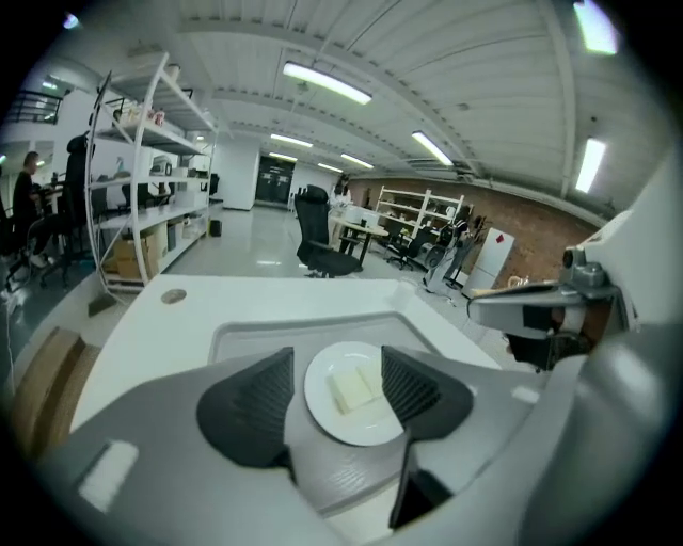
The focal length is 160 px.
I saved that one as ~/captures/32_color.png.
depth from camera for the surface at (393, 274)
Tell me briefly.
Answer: Roughly 2721 mm from the viewpoint.
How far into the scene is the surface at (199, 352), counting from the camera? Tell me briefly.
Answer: 168 mm from the camera.
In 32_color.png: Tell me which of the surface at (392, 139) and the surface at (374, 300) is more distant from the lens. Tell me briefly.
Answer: That's the surface at (392, 139).
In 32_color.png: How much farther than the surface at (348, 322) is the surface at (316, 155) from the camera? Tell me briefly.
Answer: 4144 mm more distance.
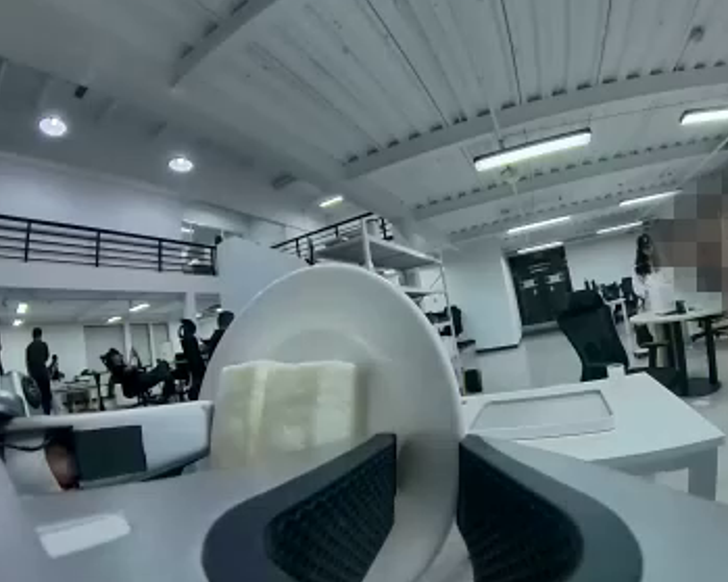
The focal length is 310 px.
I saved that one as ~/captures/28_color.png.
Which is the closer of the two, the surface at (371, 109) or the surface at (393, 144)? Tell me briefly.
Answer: The surface at (371, 109), it seems.
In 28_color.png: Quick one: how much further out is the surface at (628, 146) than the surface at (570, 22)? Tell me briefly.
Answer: 1435 mm behind.
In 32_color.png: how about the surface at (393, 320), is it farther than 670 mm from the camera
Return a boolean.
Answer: False
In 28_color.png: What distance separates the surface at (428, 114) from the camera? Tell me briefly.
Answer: Approximately 2321 mm.
